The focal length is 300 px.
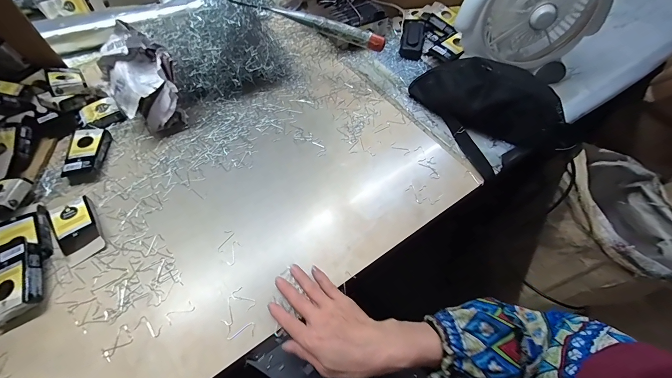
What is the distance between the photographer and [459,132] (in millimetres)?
526

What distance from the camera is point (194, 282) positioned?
41.2 cm

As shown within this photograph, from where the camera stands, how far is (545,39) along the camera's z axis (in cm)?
60.8

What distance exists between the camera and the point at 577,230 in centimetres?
59.4

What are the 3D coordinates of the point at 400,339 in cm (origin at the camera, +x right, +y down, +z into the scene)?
(7.1, 16.7, 32.7)

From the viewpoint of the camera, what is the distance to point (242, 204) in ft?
1.576

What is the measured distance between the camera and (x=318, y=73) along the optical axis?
649 millimetres

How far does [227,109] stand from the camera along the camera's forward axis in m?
0.592

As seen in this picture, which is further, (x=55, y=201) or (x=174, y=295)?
(x=55, y=201)

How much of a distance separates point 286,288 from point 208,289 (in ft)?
0.360

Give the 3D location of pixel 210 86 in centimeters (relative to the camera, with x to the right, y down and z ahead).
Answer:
(-24.8, -20.3, 58.7)

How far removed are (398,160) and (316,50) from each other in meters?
0.355

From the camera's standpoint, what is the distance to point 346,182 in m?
0.496

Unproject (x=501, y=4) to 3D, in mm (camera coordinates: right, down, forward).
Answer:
(329, -367, 589)

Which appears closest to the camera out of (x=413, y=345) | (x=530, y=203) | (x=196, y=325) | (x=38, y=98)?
(x=413, y=345)

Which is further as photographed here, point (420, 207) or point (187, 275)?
point (420, 207)

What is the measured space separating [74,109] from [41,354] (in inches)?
16.34

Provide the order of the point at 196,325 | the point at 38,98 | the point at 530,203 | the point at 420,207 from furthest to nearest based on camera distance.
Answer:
the point at 530,203
the point at 38,98
the point at 420,207
the point at 196,325

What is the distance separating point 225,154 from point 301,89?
0.212 m

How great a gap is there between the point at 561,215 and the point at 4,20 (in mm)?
1114

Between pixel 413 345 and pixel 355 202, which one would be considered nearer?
pixel 413 345

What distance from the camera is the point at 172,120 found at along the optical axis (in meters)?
0.563

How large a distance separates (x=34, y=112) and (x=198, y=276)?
44.4 cm
